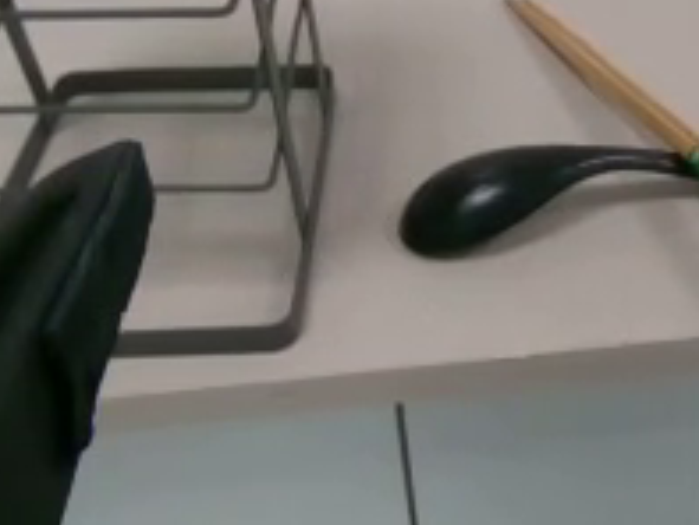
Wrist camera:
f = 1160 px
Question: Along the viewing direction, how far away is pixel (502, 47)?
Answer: 511 mm, roughly.

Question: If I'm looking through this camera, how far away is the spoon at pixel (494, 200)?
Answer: Close to 407 mm.

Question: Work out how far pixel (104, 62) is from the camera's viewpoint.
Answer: The depth is 522 mm.

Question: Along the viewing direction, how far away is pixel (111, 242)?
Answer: Approximately 119 mm.

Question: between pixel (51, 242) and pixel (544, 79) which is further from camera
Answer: Pixel (544, 79) is farther.

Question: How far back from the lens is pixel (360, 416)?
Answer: Roughly 408 mm.

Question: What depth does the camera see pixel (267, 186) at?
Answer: Maybe 431 mm.

